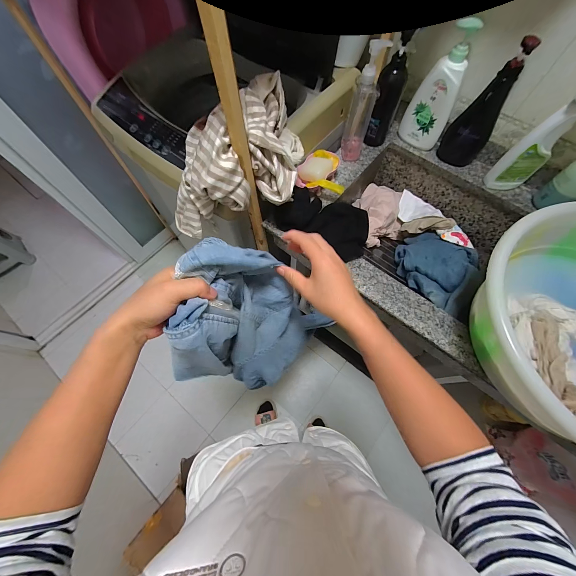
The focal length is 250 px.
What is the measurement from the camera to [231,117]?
0.401 meters

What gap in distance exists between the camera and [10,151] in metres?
0.862

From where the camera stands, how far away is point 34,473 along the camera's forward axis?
0.220 m

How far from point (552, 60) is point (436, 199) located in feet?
1.176

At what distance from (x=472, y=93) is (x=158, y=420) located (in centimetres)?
162.4

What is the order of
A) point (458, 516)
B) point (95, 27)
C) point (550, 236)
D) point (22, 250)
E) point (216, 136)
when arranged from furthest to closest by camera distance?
point (22, 250)
point (95, 27)
point (550, 236)
point (216, 136)
point (458, 516)

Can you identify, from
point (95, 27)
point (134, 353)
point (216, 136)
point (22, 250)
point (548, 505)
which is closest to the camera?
point (134, 353)

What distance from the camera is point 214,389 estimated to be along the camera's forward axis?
123.5cm

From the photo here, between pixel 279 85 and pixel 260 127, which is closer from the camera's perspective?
pixel 260 127

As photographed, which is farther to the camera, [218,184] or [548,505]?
[548,505]

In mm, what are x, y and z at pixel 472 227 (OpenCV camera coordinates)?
(595, -194, 820)

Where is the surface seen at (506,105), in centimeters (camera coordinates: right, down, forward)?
(53.5, -44.8, 62.5)

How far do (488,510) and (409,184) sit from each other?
86.1 cm

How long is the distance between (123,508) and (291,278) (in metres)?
1.234

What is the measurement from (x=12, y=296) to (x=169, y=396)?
111.6 centimetres

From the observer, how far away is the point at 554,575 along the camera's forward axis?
0.170 m

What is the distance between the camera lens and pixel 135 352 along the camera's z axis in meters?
0.282

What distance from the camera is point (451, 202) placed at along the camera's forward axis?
2.636 ft

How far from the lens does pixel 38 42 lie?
712 mm

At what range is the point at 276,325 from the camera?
41.9 cm

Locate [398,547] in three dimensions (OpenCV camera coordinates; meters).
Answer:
(0.076, 0.178, 0.175)

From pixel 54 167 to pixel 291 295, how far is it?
3.870 feet

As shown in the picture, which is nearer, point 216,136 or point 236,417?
point 216,136
